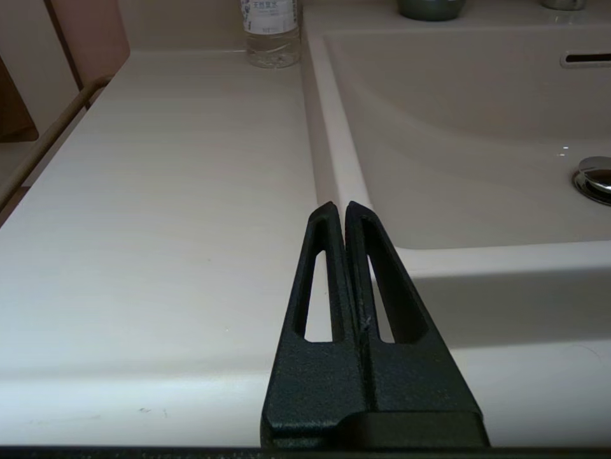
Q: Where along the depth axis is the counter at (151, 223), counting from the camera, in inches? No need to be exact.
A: 12 in.
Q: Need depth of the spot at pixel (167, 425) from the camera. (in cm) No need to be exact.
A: 19 cm.
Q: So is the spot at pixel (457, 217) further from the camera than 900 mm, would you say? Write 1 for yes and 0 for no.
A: 0
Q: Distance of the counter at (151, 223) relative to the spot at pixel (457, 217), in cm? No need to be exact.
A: 26 cm.
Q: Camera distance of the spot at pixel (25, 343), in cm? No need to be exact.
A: 22 cm.
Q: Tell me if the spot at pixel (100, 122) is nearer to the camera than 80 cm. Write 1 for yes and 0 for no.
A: 1
